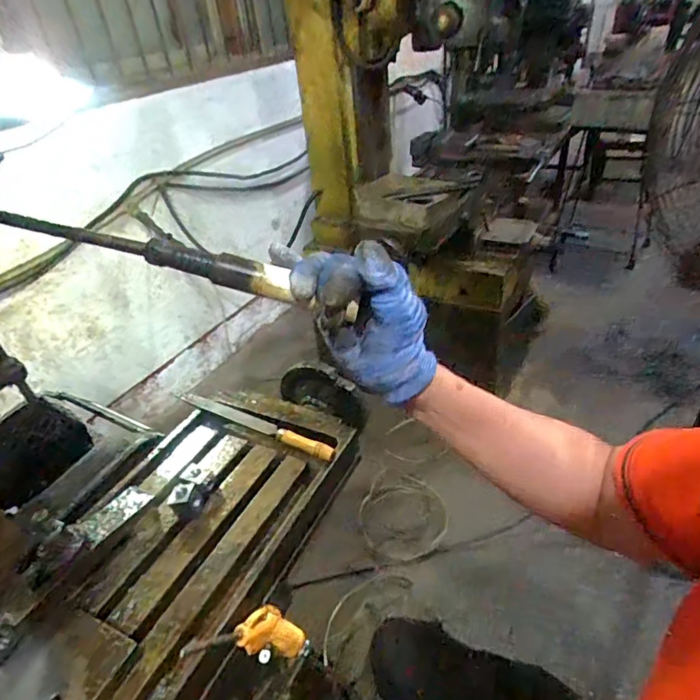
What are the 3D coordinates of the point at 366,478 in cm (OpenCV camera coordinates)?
(5.0, 38.7, 151.2)

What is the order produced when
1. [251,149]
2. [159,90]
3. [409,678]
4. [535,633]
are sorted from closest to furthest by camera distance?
[409,678] < [535,633] < [159,90] < [251,149]

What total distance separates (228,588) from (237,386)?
1943 millimetres

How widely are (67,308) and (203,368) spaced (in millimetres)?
682

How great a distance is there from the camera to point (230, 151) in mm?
2086

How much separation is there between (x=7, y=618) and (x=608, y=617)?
4.520 feet

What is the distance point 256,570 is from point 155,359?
5.445 ft

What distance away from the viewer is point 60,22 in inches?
60.42

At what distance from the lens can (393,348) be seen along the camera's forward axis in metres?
0.35

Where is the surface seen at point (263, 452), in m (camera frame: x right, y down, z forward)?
(-0.113, 0.133, 0.655)

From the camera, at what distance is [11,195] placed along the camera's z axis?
194.0 cm

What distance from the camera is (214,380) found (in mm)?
2310

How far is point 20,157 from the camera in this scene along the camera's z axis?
1877 millimetres

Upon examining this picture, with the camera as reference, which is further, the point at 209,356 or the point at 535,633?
the point at 209,356

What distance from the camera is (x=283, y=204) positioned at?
2405 millimetres

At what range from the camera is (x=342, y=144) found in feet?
5.18

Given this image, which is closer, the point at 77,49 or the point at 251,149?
the point at 77,49

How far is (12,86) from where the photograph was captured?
5.544 ft

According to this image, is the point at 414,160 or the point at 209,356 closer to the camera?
the point at 414,160

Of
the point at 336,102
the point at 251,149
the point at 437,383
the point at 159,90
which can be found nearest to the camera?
the point at 437,383

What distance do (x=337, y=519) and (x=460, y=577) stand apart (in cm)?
37.6

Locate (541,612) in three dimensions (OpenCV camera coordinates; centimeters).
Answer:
(50.8, 69.5, 133.3)

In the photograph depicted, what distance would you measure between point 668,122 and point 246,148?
6.348 ft
